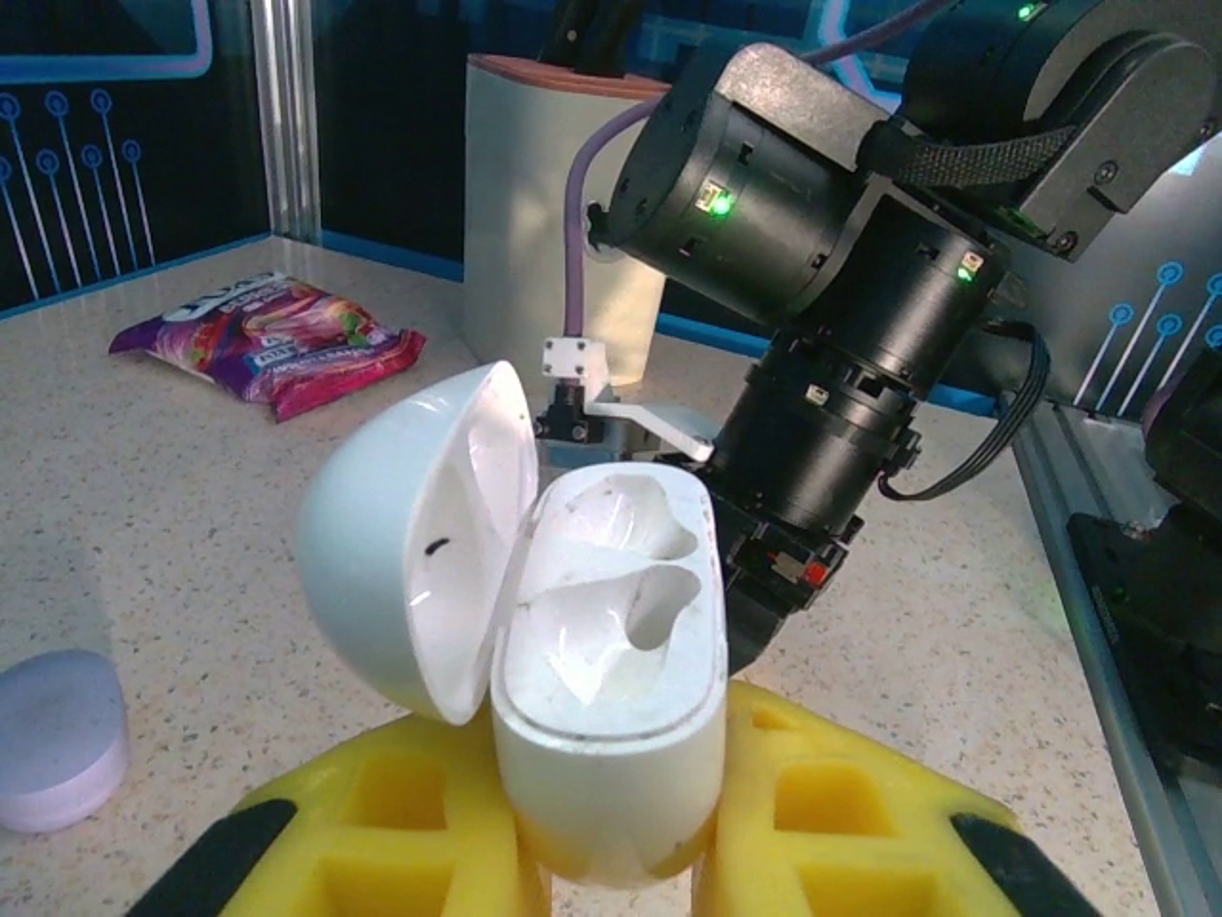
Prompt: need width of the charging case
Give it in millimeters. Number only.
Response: 44

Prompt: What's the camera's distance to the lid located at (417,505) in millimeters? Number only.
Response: 61

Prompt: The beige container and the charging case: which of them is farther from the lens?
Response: beige container

